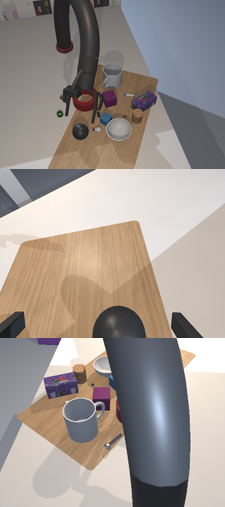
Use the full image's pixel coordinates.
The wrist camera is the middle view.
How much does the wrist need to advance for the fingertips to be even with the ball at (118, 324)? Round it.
around 5 centimeters

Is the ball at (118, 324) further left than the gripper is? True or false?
false

